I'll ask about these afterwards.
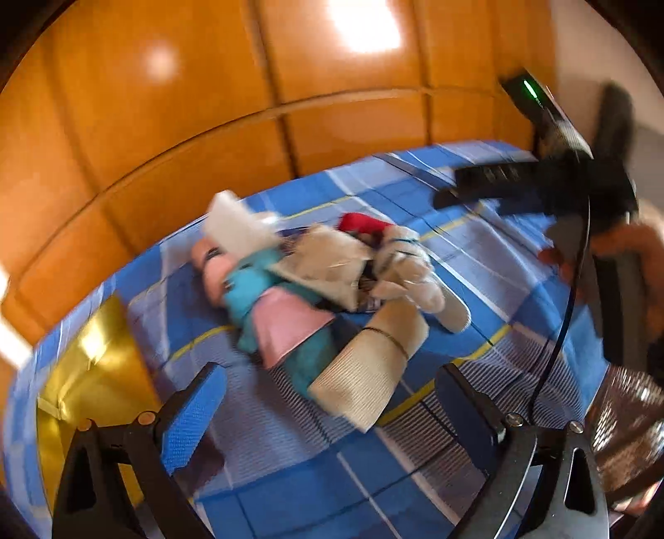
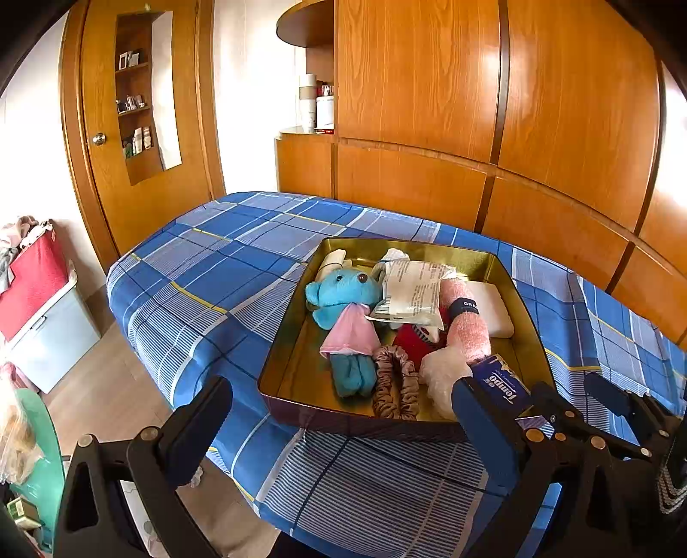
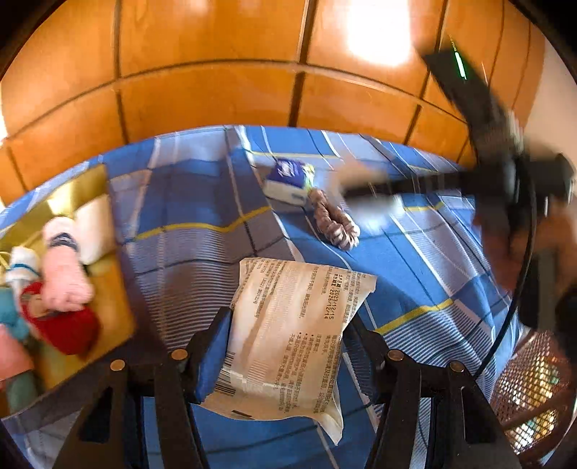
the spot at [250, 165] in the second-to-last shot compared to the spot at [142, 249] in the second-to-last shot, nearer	The spot at [142, 249] in the second-to-last shot.
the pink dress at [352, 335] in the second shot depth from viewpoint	10.0 inches.
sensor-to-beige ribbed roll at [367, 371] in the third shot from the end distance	6.1 inches.
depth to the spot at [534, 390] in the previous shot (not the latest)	5.4 inches.
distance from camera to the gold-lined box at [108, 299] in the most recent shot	5.8 inches.
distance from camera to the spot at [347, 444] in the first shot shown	6.2 inches.
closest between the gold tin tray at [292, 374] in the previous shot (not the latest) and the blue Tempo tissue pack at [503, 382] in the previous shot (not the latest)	The blue Tempo tissue pack.
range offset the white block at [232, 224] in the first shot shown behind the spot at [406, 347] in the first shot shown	3.3 inches.
